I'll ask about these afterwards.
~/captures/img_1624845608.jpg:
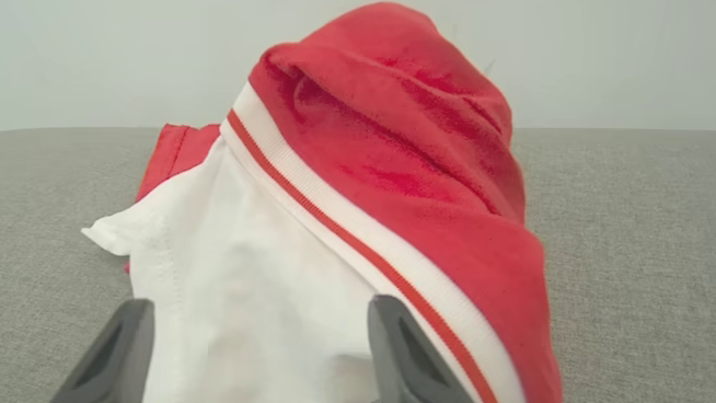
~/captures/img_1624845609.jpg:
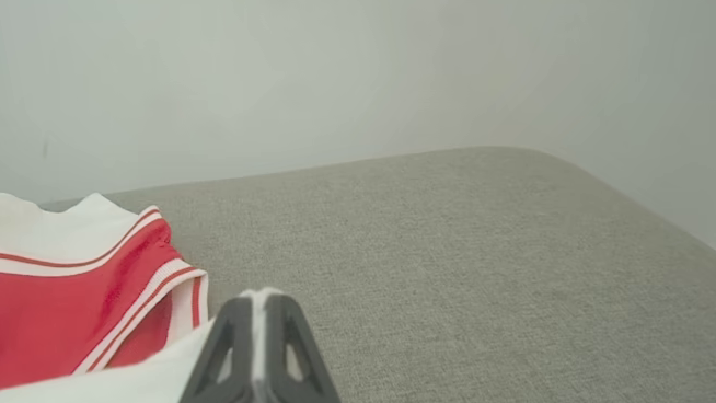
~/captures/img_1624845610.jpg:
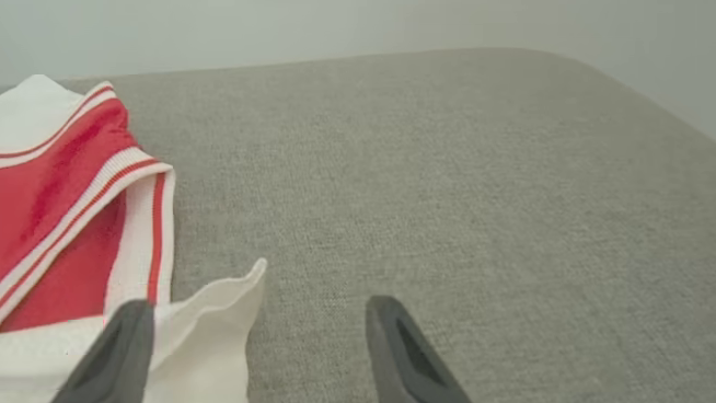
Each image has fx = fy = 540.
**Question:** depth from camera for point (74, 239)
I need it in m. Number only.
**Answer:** 0.178

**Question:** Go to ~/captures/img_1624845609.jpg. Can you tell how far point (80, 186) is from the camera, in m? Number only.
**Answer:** 0.581

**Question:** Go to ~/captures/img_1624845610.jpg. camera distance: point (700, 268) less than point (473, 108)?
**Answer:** Yep

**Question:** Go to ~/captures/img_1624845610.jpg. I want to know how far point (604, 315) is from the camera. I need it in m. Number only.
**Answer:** 0.186

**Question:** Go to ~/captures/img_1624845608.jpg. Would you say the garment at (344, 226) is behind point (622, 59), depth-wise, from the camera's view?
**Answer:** Nope

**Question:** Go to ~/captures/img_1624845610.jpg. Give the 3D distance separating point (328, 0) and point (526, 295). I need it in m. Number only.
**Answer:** 0.428

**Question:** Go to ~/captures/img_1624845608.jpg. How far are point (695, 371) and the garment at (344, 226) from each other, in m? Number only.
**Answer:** 0.128

